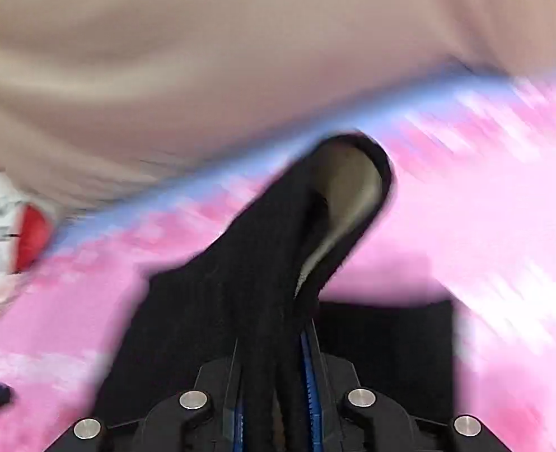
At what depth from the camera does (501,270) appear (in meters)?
0.227

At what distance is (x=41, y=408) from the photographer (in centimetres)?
33.1

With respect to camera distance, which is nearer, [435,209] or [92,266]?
[435,209]

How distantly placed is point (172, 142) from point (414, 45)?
16.65 inches

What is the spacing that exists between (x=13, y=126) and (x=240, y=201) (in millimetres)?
531

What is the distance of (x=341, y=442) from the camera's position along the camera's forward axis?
0.209 feet

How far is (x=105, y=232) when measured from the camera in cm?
65.6

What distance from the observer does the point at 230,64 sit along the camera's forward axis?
1.431 feet

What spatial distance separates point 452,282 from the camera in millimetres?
243

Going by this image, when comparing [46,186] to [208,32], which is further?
[46,186]

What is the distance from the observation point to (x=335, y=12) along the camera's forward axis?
1.256 ft

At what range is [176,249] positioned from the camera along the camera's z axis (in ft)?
1.523

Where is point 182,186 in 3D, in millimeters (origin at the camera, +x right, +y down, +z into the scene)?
(-177, -74, 626)

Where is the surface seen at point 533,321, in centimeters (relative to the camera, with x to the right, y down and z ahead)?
(17.7, 6.3, 18.5)

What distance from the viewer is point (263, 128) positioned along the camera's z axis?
0.558m

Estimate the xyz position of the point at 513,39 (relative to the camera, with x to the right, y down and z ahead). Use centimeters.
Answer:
(33.9, -27.6, 36.2)

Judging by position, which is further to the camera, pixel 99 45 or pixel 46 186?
pixel 46 186

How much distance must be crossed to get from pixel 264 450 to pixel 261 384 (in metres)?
0.018

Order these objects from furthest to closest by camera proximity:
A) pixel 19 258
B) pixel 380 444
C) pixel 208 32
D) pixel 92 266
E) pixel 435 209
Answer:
pixel 19 258, pixel 92 266, pixel 208 32, pixel 435 209, pixel 380 444

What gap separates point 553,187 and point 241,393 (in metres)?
0.330

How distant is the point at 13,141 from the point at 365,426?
825 millimetres

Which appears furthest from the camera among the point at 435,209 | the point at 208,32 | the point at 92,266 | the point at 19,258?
the point at 19,258

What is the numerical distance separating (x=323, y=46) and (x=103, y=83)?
32.7 cm
